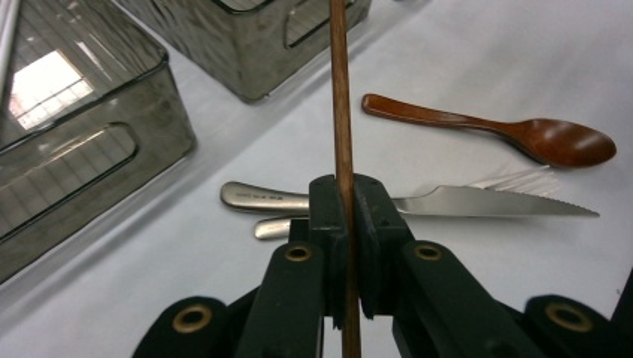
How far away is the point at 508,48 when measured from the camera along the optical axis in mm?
293

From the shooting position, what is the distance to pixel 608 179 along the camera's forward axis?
9.44 inches

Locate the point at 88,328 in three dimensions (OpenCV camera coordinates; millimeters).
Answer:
(-117, 77, 166)

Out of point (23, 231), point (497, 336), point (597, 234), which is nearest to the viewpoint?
point (497, 336)

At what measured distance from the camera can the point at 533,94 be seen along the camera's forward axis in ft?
0.888

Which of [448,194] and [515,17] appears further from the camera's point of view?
[515,17]

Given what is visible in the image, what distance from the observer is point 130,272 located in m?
0.180

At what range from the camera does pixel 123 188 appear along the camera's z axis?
0.614 feet

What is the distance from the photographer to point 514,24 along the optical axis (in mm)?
308

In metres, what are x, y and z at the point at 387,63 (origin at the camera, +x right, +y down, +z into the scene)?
(0.059, -0.097, 0.269)

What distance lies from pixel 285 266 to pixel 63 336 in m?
0.167

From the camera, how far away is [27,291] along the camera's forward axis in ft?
0.558

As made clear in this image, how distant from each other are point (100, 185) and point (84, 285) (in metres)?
0.055

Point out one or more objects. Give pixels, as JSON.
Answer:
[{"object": "brown chopstick", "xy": [341, 97]}]

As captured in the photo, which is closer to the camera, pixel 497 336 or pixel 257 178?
pixel 497 336

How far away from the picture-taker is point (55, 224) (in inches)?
6.57

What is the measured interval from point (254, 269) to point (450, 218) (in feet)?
0.425
